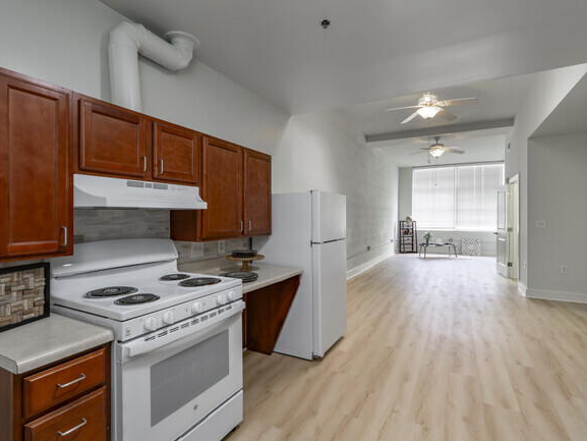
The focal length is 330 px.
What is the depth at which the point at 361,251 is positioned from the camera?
7.34 meters

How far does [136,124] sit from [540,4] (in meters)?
2.59

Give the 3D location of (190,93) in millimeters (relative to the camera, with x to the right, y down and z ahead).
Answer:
(-852, -1055, 2707)

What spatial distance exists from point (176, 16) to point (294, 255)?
6.85 ft

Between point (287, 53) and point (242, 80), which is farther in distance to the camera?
point (242, 80)

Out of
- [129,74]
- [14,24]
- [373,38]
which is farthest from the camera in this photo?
[373,38]

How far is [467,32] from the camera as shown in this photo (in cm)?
233

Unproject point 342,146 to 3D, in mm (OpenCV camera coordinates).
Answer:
(940, -1430, 6265)

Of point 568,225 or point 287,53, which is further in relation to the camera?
point 568,225

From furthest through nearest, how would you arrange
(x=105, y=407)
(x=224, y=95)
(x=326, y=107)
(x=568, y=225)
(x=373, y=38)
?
(x=568, y=225), (x=326, y=107), (x=224, y=95), (x=373, y=38), (x=105, y=407)

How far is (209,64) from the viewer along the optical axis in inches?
112

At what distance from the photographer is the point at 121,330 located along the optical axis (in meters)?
1.38

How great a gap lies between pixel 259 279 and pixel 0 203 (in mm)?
1597

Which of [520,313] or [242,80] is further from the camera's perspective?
[520,313]

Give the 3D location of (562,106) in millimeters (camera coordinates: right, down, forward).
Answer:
(2961, -1257, 3577)

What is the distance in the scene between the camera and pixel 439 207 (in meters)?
11.2

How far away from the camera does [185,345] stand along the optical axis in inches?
65.0

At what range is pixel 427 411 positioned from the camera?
7.23ft

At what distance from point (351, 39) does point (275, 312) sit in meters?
2.42

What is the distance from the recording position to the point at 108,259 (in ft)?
6.47

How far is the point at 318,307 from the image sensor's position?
2985 mm

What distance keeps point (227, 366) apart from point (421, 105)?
4.12m

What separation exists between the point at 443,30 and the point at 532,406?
2.69 metres
